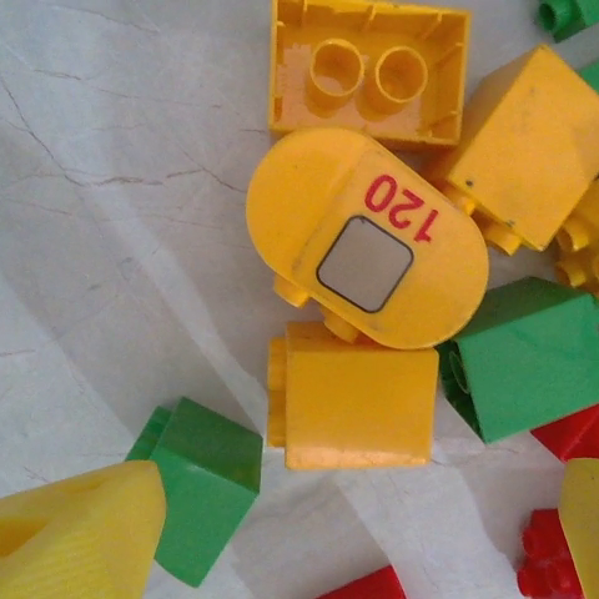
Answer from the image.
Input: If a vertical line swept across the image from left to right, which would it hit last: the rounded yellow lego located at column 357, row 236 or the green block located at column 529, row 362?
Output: the green block
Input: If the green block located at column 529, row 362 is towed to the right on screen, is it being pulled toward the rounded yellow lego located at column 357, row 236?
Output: no
